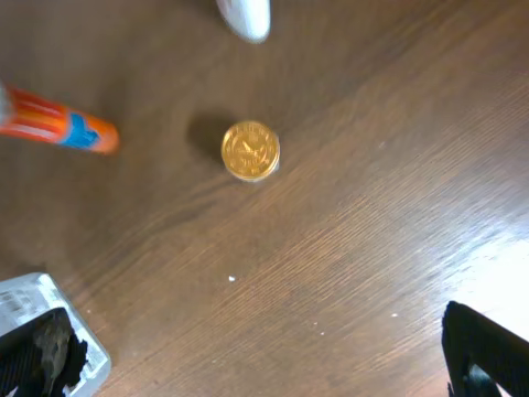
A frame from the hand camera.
**Question:** How long would a straight line from the gold lid located at column 250, row 141 to the white bottle located at column 248, row 29 be? Reply in plain English.
**Answer:** The gold lid located at column 250, row 141 and the white bottle located at column 248, row 29 sit about 9.5 cm from each other.

**Question:** Hey, how wide's the gold lid? Reply in plain English.
**Answer:** The gold lid has a width of 3.9 cm.

**Question:** distance from camera to the gold lid? Reply in plain English.
**Answer:** The scene depth at the gold lid is 24.3 cm.

